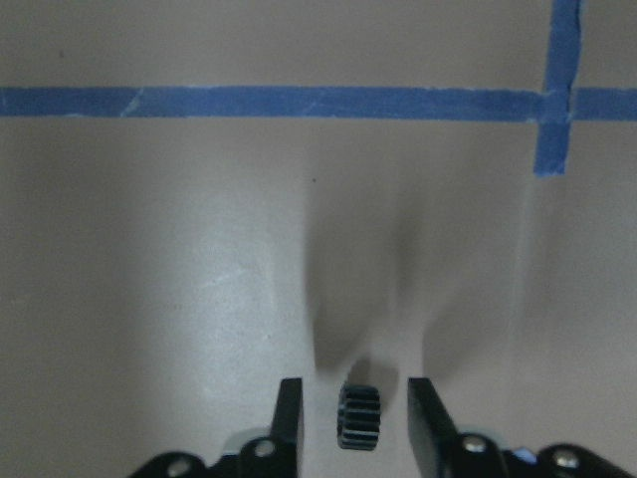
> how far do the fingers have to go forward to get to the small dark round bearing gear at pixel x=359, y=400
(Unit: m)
0.006 meters or so.
